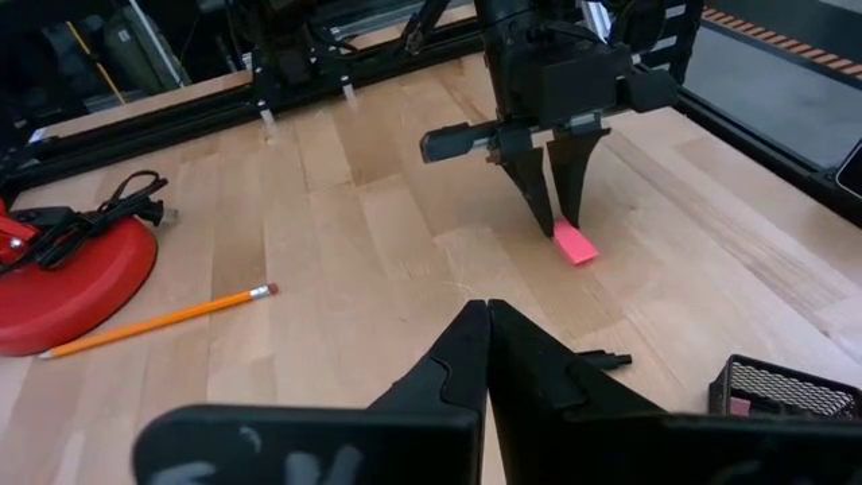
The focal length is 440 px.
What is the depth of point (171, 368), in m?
0.32
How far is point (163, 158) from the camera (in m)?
0.53
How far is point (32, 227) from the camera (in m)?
0.35
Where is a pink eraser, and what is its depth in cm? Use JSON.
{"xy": [574, 243], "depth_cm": 33.5}
